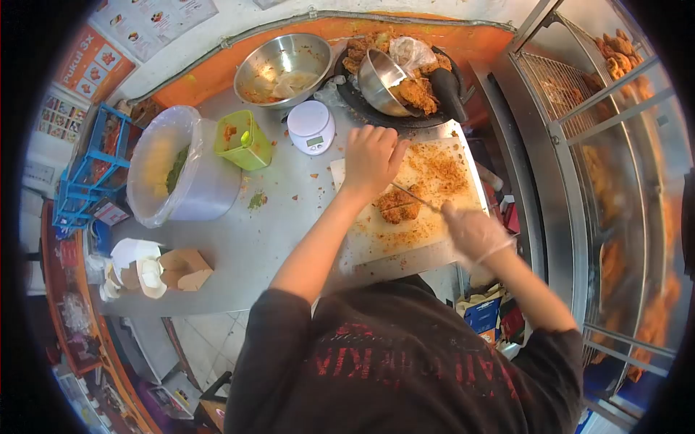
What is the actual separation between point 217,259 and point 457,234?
0.579m

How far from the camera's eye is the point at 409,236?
50.8 cm

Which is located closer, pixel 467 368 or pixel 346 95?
pixel 467 368

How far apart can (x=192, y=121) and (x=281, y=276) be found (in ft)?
1.089

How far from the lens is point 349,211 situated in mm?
350

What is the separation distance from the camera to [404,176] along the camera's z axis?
51.1cm

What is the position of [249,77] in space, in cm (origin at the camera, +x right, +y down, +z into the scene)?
(-29.9, -40.4, 45.3)

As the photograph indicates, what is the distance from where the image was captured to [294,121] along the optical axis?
49.4 cm

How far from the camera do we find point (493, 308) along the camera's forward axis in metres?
1.052

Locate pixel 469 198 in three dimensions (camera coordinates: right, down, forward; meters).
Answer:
(0.276, -0.068, 0.505)

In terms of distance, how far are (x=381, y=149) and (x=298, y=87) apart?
0.392 m

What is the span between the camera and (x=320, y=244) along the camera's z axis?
1.126ft

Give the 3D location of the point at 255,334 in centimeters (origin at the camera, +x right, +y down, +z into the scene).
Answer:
(-14.1, 15.0, 25.6)

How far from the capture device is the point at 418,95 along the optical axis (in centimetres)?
43.5

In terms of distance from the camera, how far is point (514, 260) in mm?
279

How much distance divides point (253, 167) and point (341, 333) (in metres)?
0.468

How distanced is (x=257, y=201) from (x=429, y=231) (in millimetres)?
428

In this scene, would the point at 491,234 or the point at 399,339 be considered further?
the point at 491,234

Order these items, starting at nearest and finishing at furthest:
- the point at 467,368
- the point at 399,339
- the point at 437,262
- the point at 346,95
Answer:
the point at 467,368 → the point at 399,339 → the point at 346,95 → the point at 437,262

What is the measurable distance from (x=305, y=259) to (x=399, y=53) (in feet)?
1.686

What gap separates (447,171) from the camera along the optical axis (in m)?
0.508

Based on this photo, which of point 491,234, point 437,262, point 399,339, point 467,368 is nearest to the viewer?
point 467,368
